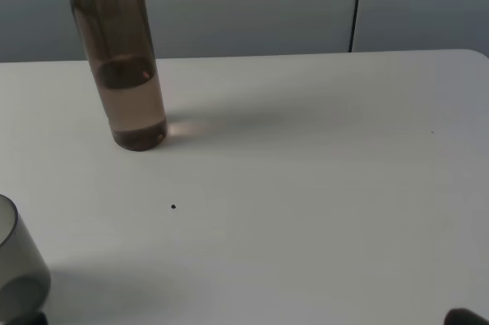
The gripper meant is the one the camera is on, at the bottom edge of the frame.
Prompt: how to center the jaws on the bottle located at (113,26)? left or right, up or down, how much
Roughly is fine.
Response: 9 centimetres to the left, 4 centimetres up

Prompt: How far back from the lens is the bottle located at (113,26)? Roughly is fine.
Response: approx. 45 centimetres

